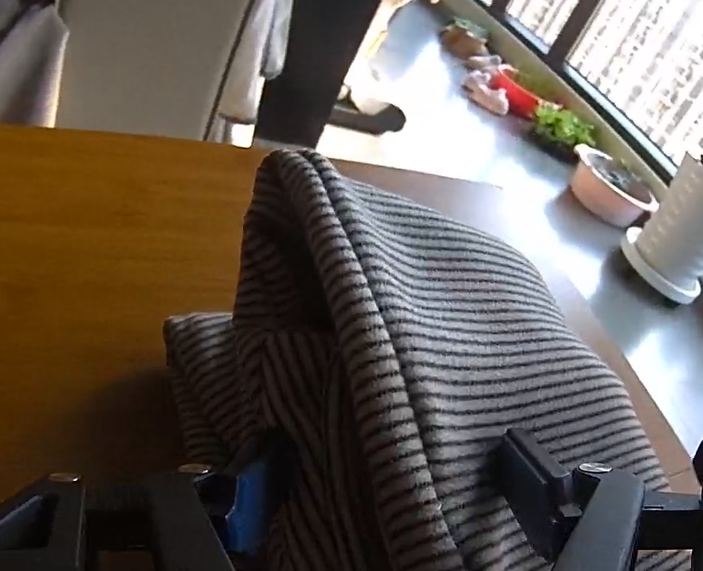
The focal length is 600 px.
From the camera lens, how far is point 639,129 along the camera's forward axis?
2.294 m

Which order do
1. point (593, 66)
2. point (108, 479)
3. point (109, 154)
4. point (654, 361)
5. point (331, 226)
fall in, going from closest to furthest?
point (331, 226)
point (108, 479)
point (109, 154)
point (654, 361)
point (593, 66)

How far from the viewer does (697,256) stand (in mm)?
1581

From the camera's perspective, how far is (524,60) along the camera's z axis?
2.784 metres

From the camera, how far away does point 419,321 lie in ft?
0.463

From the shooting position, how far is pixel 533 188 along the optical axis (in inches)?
76.06

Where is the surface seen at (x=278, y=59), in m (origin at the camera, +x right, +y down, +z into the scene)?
(-0.140, -0.423, 1.057)

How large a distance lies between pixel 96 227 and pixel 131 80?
18.96 inches

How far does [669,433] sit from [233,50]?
0.631m

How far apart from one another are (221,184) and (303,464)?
0.223 metres

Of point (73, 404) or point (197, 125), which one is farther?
point (197, 125)

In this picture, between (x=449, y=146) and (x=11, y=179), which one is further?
(x=449, y=146)

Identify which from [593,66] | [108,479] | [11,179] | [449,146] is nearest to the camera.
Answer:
[108,479]

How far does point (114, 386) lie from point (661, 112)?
256.0 centimetres

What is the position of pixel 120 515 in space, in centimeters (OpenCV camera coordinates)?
(-3.9, 3.8, 8.8)

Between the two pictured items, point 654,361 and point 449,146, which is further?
point 449,146

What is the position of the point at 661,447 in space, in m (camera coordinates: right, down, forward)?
(0.180, 0.095, 0.305)

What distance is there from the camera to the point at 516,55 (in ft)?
9.354

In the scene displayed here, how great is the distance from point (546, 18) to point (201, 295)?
3.149m

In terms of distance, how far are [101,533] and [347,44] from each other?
1.335 m

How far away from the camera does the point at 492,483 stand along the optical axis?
0.420 feet

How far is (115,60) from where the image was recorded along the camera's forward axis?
0.639 meters

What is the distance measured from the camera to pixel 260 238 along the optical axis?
159 mm
